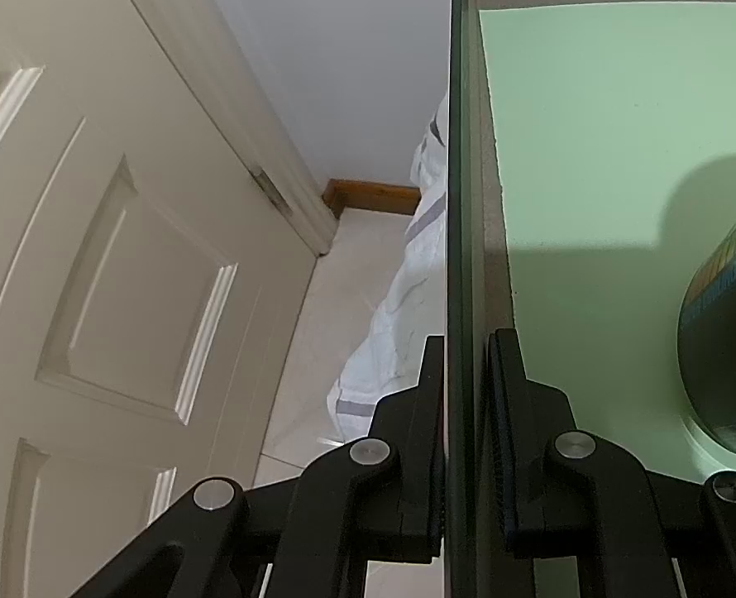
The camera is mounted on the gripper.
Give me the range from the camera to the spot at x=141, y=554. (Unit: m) 0.06 metres
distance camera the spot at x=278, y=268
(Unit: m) 1.08 metres
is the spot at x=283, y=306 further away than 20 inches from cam Yes
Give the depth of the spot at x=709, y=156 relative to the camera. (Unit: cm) 14 centimetres
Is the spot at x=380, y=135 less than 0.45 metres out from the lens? No
